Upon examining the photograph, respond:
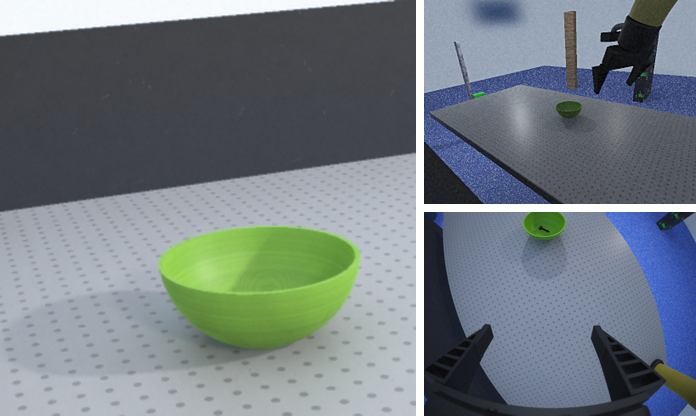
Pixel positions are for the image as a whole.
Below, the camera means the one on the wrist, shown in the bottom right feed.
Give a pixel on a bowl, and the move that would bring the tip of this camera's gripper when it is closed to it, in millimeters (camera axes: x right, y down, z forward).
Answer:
(546, 222), offset (-15, -305, 190)

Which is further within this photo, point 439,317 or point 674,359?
point 674,359

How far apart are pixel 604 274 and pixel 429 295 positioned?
25.90 inches

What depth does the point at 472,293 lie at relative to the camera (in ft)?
0.952

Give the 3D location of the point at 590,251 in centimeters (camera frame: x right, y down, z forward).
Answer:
(9.6, -18.6, 32.7)

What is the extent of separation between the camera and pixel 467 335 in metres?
0.287

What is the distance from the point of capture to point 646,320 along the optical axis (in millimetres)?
348

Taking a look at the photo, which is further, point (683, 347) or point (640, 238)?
point (683, 347)

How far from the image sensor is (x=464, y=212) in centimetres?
27.6

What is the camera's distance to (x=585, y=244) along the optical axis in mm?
326

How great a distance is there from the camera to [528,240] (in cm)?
30.8

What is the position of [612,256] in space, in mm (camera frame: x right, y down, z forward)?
(170, -179, 335)

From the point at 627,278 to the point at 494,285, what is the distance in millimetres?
398

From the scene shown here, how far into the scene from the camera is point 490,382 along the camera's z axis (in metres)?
0.457

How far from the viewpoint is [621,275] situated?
13.29 inches

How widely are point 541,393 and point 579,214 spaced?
23.66 inches

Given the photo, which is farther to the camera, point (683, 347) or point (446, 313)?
point (683, 347)

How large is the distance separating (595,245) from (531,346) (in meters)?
0.355
